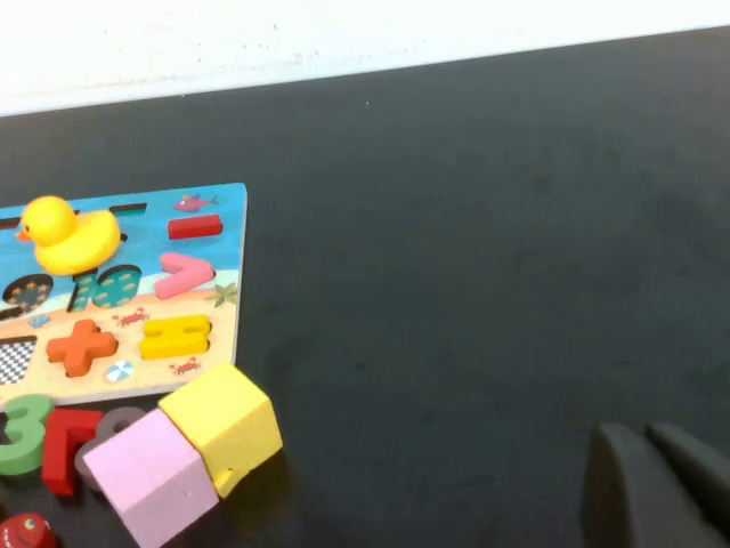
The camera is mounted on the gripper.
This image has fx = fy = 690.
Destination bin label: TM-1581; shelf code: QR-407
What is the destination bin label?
TM-1581
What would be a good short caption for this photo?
Colorful toys and a puzzle board sit on the left of a dark tabletop.
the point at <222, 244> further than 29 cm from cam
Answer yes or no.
Yes.
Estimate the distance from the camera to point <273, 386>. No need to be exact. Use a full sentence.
The camera depth at point <273, 386> is 35 cm.
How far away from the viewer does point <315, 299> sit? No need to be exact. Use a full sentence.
The range from the camera to point <315, 299> is 40 cm.
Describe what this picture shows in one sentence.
A dark surface holds a beach-themed puzzle with a yellow rubber duck on it, with a pink block, a yellow block and some number-shaped pieces nearby, while most of the surface is empty.
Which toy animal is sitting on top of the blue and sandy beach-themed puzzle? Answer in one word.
Duck
